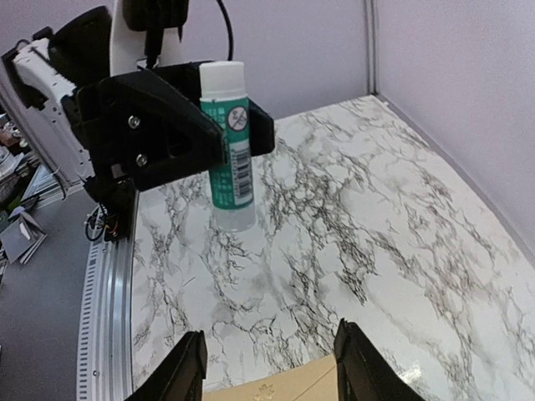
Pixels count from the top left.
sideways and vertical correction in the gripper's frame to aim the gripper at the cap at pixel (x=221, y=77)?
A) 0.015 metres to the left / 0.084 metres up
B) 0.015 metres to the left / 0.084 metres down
A
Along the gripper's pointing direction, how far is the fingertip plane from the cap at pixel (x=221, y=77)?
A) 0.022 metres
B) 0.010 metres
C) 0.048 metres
C
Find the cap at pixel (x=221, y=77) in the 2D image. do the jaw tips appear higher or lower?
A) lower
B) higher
A
